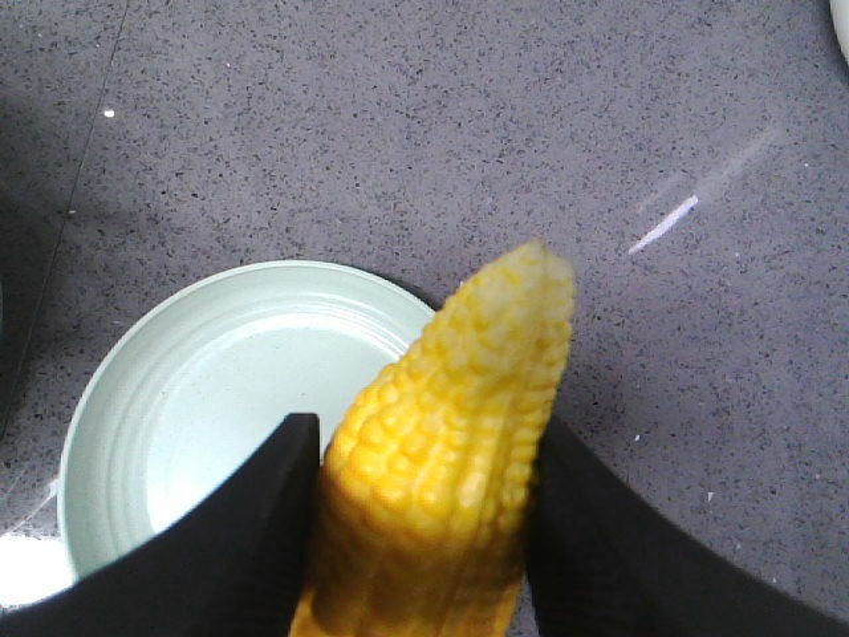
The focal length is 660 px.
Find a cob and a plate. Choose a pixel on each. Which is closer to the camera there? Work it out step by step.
Cob: pixel (426, 487), depth ~ 9.4 cm
Plate: pixel (263, 341), depth ~ 32.9 cm
Depths: 9.4 < 32.9
Answer: cob
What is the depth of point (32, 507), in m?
0.309
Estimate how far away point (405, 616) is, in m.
0.098
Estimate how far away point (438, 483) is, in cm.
9.4
